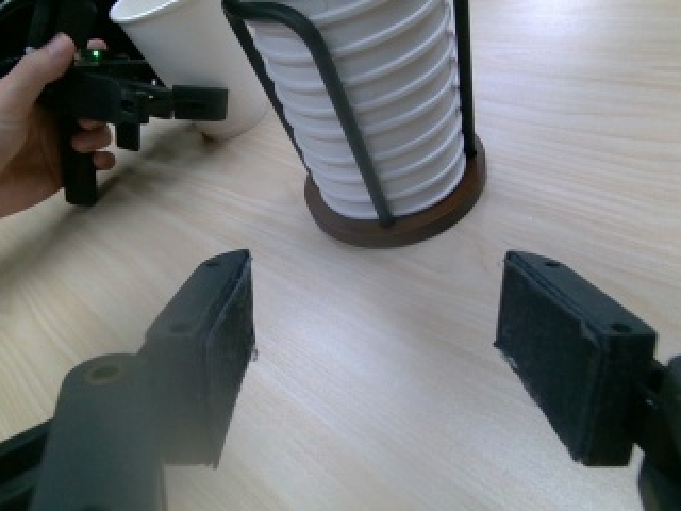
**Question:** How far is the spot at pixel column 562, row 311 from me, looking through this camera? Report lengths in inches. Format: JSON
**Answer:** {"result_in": 3.2}

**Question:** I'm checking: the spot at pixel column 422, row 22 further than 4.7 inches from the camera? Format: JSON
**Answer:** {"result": true}

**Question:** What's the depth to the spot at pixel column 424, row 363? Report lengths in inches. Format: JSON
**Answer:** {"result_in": 7.9}

